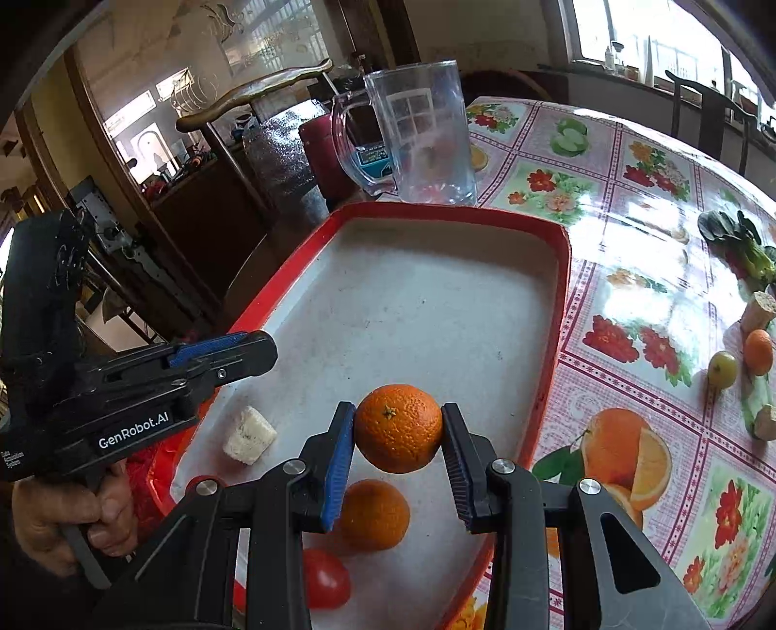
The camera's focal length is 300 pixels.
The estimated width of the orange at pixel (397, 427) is 3.3 centimetres.
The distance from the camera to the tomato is 9.5 centimetres.
